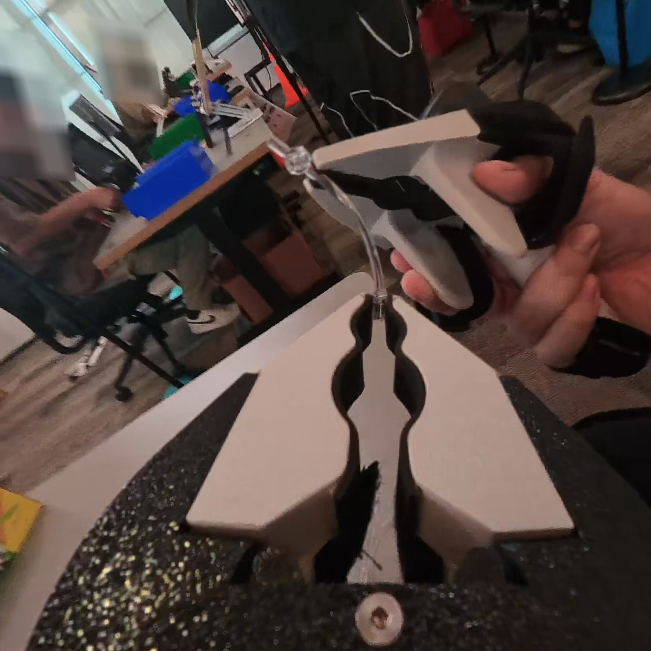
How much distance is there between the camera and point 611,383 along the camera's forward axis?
85.0cm

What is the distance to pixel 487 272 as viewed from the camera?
16.7 centimetres

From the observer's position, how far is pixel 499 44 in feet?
8.626

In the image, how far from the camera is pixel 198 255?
6.216ft

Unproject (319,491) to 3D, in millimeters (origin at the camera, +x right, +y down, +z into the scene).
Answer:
(0, 29, 69)

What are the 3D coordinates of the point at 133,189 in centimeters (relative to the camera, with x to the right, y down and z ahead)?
(-59.9, -43.2, 140.2)

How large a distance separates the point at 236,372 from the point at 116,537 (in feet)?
1.241

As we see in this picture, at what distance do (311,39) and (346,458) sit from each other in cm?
121.8

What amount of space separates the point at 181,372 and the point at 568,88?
7.379 ft

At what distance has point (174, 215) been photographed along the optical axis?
143.2 centimetres

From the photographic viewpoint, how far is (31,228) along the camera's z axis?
1527mm

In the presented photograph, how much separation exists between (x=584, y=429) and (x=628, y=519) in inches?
15.14

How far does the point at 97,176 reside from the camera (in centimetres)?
286.7

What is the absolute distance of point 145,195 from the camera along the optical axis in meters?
1.416

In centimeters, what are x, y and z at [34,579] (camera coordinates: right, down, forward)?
(-26.1, 23.4, 39.8)

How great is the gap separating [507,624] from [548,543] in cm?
1.7

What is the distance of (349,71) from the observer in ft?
3.554
